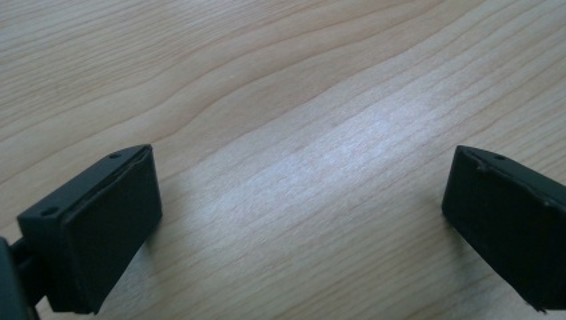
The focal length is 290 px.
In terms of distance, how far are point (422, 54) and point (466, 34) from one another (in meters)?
0.025

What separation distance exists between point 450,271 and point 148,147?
0.099 meters

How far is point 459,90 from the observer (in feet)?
0.384

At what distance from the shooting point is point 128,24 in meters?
0.129

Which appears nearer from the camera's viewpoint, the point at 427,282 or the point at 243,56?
the point at 427,282

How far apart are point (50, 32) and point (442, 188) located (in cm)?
17.5

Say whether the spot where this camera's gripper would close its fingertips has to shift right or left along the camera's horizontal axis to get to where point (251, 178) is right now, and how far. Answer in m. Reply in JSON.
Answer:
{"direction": "left", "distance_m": 0.021}

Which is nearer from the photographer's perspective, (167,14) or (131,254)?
(131,254)

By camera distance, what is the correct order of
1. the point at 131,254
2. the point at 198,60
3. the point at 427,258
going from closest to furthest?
the point at 131,254 → the point at 427,258 → the point at 198,60

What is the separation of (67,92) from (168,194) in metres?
0.063

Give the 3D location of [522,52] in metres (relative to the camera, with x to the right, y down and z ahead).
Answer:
(0.104, -0.047, 0.125)

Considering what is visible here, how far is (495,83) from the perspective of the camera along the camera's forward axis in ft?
0.388

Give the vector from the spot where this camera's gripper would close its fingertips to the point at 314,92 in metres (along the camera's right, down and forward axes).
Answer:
(0.003, -0.029, 0.005)

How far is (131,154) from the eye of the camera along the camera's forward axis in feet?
0.252

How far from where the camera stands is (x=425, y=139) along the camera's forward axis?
10.9 centimetres

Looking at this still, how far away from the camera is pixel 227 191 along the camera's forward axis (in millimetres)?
101

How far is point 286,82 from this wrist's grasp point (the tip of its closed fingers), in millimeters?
36

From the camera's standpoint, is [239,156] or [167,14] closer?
[239,156]

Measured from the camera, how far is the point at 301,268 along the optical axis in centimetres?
9.2

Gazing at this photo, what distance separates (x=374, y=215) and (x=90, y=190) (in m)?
0.082

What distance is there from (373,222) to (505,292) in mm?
44

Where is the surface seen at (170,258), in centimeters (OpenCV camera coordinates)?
(-3.6, 3.1, 9.3)

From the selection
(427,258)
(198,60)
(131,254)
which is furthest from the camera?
(198,60)

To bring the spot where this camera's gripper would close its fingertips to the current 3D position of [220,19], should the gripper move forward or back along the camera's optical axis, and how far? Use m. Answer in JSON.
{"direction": "forward", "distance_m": 0.019}

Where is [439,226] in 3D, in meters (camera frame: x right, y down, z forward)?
(0.052, 0.022, 0.097)

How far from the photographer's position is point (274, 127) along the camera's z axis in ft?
0.362

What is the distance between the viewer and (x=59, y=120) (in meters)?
0.111
